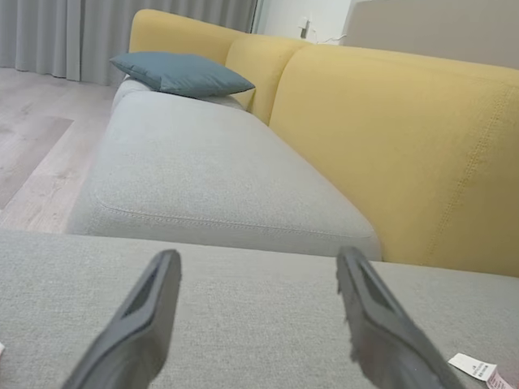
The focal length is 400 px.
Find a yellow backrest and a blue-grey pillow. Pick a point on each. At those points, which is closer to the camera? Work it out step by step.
Yellow backrest: at (452, 142), depth: about 68.2 cm
Blue-grey pillow: at (185, 75), depth: about 161.7 cm
Depths: 68.2 < 161.7
Answer: yellow backrest
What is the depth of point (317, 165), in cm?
117.2
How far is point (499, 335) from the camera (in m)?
0.421
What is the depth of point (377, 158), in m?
0.881
